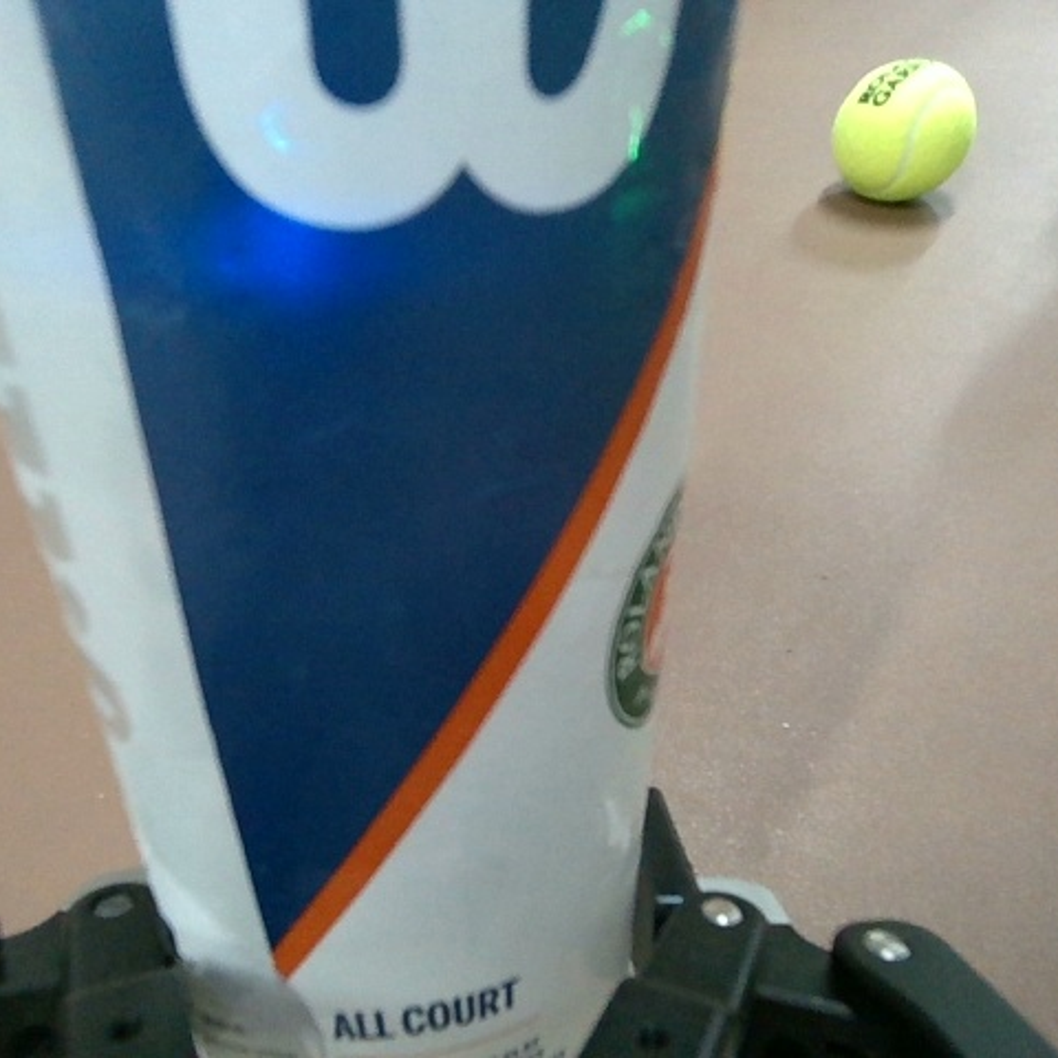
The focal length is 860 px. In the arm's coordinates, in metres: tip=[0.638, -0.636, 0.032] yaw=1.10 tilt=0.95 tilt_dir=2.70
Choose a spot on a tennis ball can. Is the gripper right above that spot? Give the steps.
Tennis ball can: pixel (327, 281)
Spot straight below the gripper: (459, 934)
Offset right in the image ≈ 0.006 m, after correcting for the viewing angle (in raw pixels, the point is left of the landing spot)
Offset up in the image ≈ -0.024 m, after correcting for the viewing angle (in raw pixels, the point is above the landing spot)
Image right, in the arm's axes = (cos(yaw), sin(yaw)) = (cos(1.10), sin(1.10)) = (0.454, 0.891)
Image up, in the arm's axes = (-sin(yaw), cos(yaw)) = (-0.891, 0.454)
Move = offset right * image right + offset up * image up = 0.006 * (0.454, 0.891) + (-0.024) * (-0.891, 0.454) = (0.024, -0.006) m
Goal = tip + move = (0.638, -0.636) + (0.024, -0.006) = (0.662, -0.642) m
Distance to move = sqrt(0.024^2 + (-0.006)^2) = 0.025 m
Lined up (within 0.02 m)? 0.025 >= 0.02, so no
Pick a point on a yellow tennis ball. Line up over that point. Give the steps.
Yellow tennis ball: pixel (904, 126)
Spot straight below the gripper: (459, 934)
Offset right in the image ≈ 0.216 m
Offset up in the image ≈ 0.359 m
Image right, in the arm's axes = (cos(yaw), sin(yaw)) = (cos(1.10), sin(1.10)) = (0.454, 0.891)
Image up, in the arm's axes = (-sin(yaw), cos(yaw)) = (-0.891, 0.454)
Move = offset right * image right + offset up * image up = 0.216 * (0.454, 0.891) + 0.359 * (-0.891, 0.454) = (-0.222, 0.355) m
Goal = tip + move = (0.638, -0.636) + (-0.222, 0.355) = (0.416, -0.281) m
Distance to move = sqrt((-0.222)^2 + 0.355^2) = 0.419 m
Already lined up (within 0.02 m)? 0.419 >= 0.02, so no
